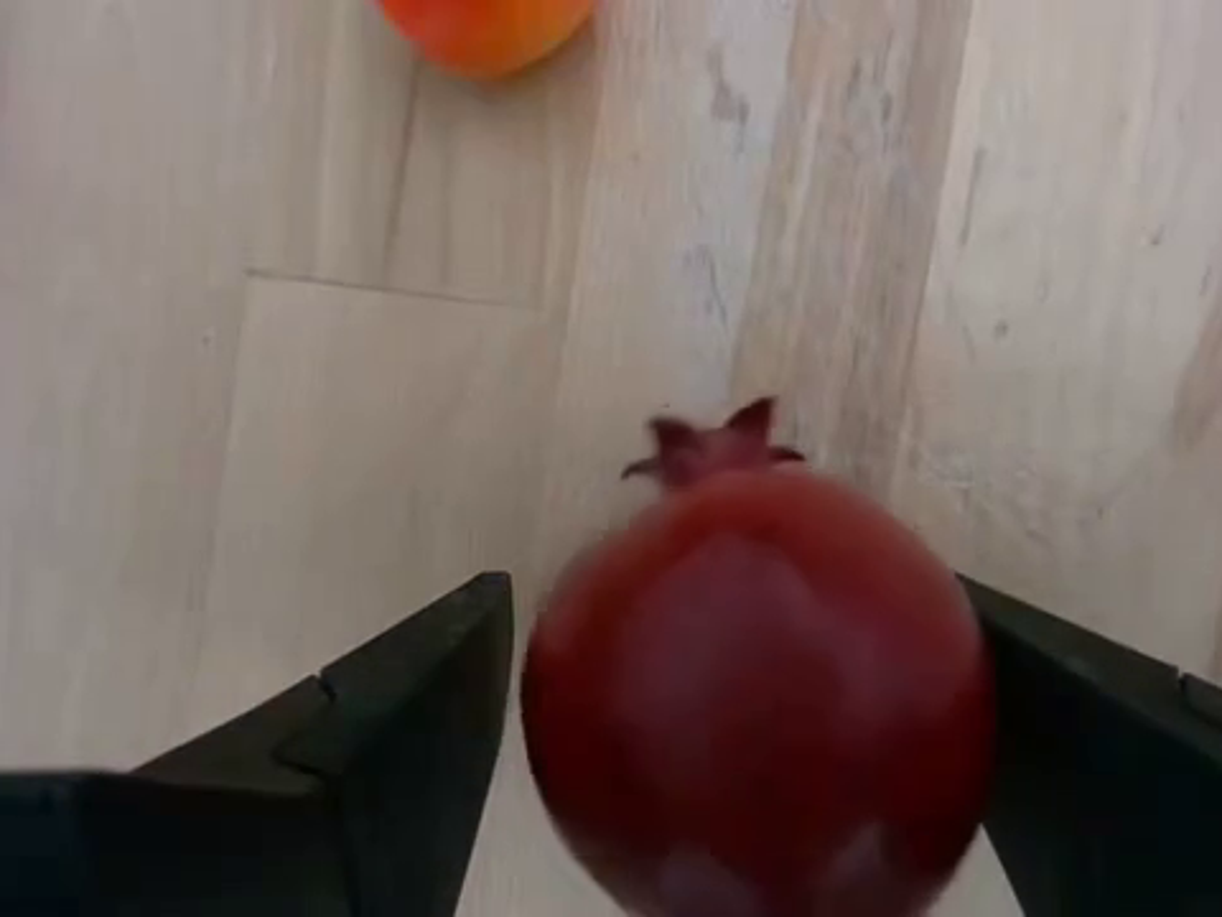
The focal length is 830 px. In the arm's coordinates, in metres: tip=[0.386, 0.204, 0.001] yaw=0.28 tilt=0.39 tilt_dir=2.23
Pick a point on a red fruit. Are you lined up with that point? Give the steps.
Red fruit: at (757, 676)
Spot straight below the gripper: (714, 606)
Error right in the picture ≈ 0.006 m
Error up in the picture ≈ -0.001 m
Picture right, in the arm's axes = (cos(yaw), sin(yaw)) = (cos(0.28), sin(0.28)) = (0.961, 0.276)
Picture up, in the arm's axes = (-sin(yaw), cos(yaw)) = (-0.276, 0.961)
Move = error right * picture right + error up * picture up = 0.006 * (0.961, 0.276) + (-0.001) * (-0.276, 0.961) = (0.006, 0.001) m
Target = tip + move = (0.386, 0.204) + (0.006, 0.001) = (0.392, 0.205) m
Distance to move = sqrt(0.006^2 + 0.001^2) = 0.006 m
Lined up (within 0.02 m)? 0.006 < 0.02, so yes
